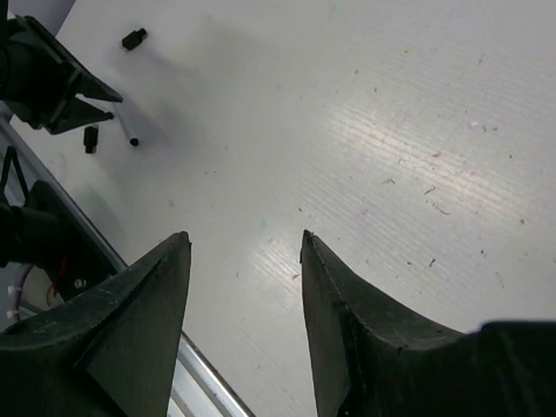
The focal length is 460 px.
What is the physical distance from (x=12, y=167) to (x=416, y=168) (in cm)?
58.2

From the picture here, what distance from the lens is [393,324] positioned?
0.081m

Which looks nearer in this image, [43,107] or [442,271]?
[442,271]

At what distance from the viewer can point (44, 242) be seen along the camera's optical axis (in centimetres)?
49.9

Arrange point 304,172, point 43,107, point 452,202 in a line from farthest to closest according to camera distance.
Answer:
1. point 43,107
2. point 304,172
3. point 452,202

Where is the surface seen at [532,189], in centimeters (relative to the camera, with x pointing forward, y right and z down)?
(30.4, 16.6, -1.3)

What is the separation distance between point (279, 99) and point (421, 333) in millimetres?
372

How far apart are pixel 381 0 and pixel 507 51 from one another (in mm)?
119

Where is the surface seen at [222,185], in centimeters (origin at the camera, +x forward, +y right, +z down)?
(44.0, -5.4, -2.2)

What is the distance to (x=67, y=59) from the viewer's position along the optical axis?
0.434 metres

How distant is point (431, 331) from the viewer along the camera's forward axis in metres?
0.076

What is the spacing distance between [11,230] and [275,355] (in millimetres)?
299

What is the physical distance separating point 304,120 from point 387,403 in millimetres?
363

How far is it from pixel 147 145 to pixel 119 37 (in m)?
0.179

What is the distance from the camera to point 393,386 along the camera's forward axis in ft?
0.177

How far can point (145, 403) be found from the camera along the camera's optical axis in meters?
0.098

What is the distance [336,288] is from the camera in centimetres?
10.0

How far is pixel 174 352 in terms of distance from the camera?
128 millimetres

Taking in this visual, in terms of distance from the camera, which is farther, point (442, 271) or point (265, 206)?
point (265, 206)

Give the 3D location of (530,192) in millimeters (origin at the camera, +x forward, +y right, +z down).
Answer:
(304, 165, -11)

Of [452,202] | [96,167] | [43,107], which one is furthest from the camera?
[96,167]

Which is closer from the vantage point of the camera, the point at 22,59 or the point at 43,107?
the point at 22,59

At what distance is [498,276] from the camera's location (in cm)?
30.4
